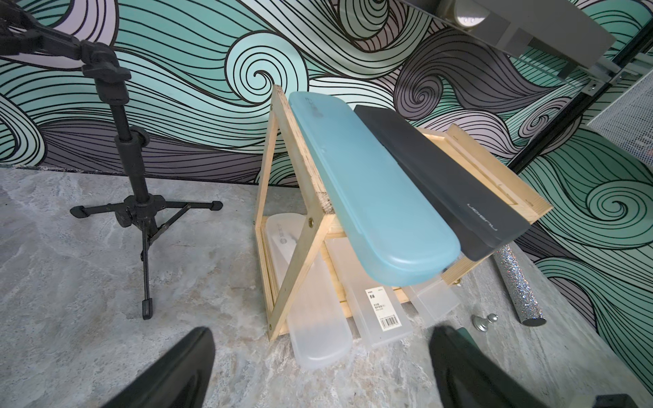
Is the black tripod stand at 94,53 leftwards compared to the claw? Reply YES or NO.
YES
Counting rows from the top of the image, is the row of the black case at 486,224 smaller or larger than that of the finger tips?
smaller
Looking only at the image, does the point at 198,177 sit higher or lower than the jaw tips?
higher
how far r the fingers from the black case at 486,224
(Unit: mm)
176
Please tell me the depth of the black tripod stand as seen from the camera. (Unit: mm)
173
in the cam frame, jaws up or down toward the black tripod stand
up
